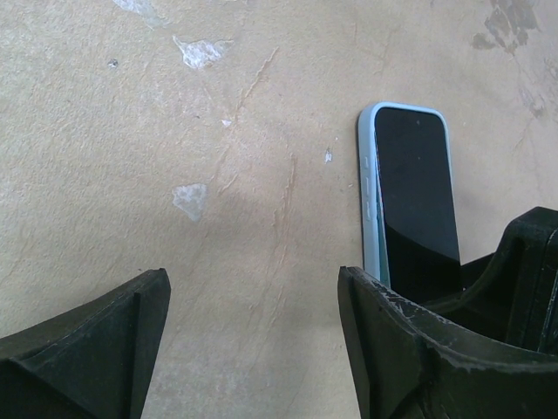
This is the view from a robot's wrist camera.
Input: What depth does the camera see pixel (344, 360) at in m? Answer in a sentence.
Output: From where the picture was taken, pixel (344, 360) is about 0.215 meters away.
Input: Checking: how far is pixel (66, 84) from my camera right now in m? Answer in a sentence.
Output: Measured from the camera, pixel (66, 84) is 0.147 meters away.
Input: what is distance between pixel (66, 84) and pixel (159, 309)
[m] Tell me briefly.
Output: Straight-line distance, pixel (66, 84) to pixel (159, 309): 0.096 meters.
Input: So how far away from us is pixel (264, 279) in this picture in m? Answer in a sentence.
Output: From the lens, pixel (264, 279) is about 0.190 meters away.
Input: Please give distance of pixel (264, 279) from pixel (79, 321). [m] Answer in a sentence.
Output: The 3D distance between pixel (264, 279) and pixel (79, 321) comes to 0.110 meters.
Input: checking depth order, pixel (79, 321) or pixel (159, 309) nearer the camera? Answer in a sentence.
Output: Depth-wise, of pixel (79, 321) and pixel (159, 309), the nearer is pixel (79, 321).
Input: How far is pixel (404, 294) from me, looking through this camera in m? Answer in a sentence.
Output: Measured from the camera, pixel (404, 294) is 0.224 meters away.
Input: the depth at pixel (319, 254) in m? Answer in a sentence.
Output: Relative to the camera, pixel (319, 254) sits at a depth of 0.209 meters.
